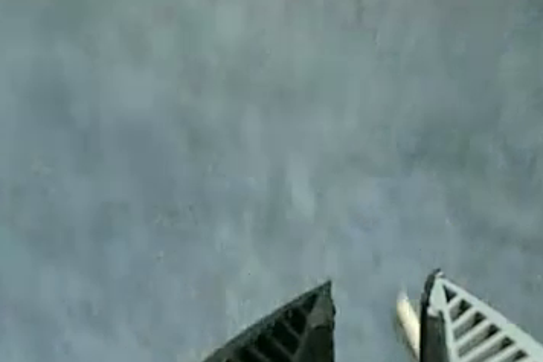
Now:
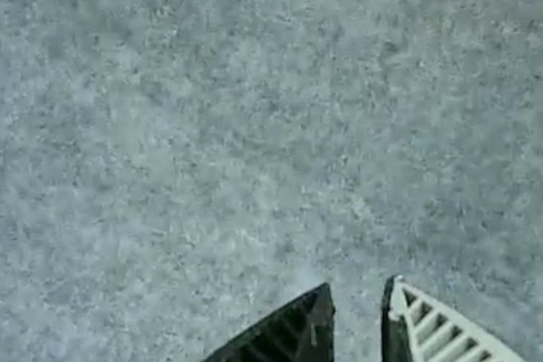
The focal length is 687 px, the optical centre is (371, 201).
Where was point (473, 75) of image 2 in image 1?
[446, 4]
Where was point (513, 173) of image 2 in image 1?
[502, 81]
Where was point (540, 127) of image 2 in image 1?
[519, 38]
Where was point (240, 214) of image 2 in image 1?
[238, 153]
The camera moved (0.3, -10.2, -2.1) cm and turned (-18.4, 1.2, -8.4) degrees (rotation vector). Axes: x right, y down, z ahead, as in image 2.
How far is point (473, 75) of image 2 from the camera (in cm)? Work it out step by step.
Match in image 1: (446, 4)
Lens distortion: small
With the camera's turn undone = (446, 4) rotated by (18.4, -1.2, 8.4) degrees = (493, -252)
Shift in y = -252 - 75 = -327 px
Pixels from centre = -252 - 201 = -453 px
Depth = (focal length × move down - pixels from centre × move ahead) / shift = (687 × (-10.2) - (-453) × (-2.1)) / (-327) = (-7007.4 - 951.3) / (-327) = -7958.7 / (-327) = 24.3 cm
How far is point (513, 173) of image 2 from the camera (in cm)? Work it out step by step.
Match in image 1: (502, 81)
Lens distortion: small
With the camera's turn undone = (502, 81) rotated by (18.4, -1.2, 8.4) degrees = (536, -144)
Shift in y = -144 - 173 = -317 px
Pixels from centre = -144 - 201 = -345 px
Depth = (focal length × move down - pixels from centre × move ahead) / shift = (687 × (-10.2) - (-345) × (-2.1)) / (-317) = (-7007.4 - 724.5) / (-317) = -7731.9 / (-317) = 24.4 cm
